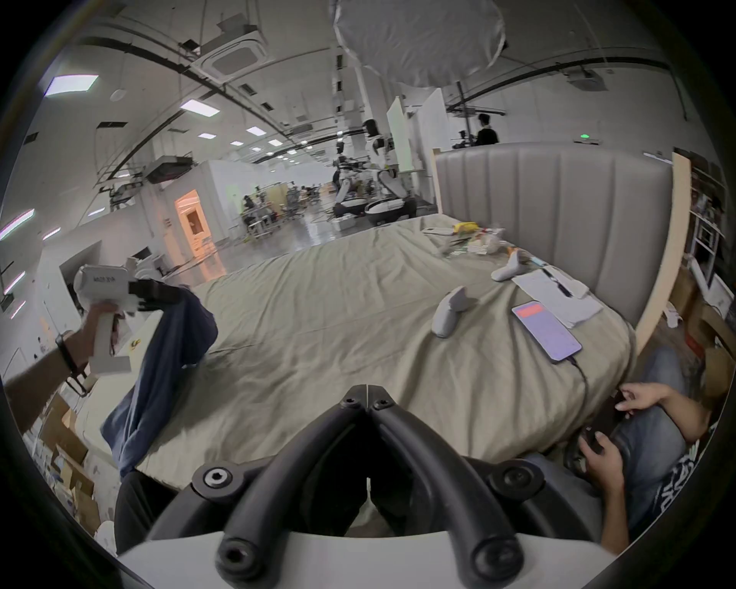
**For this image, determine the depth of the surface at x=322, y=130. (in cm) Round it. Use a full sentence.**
Looking through the camera, the surface at x=322, y=130 is about 630 cm away.

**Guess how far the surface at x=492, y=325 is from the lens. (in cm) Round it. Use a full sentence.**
The distance between the lens and the surface at x=492, y=325 is 38 cm.

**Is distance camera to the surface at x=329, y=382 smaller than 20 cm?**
nope

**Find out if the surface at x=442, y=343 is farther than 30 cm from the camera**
yep

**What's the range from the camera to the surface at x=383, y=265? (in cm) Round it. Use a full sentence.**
The range from the camera to the surface at x=383, y=265 is 72 cm.

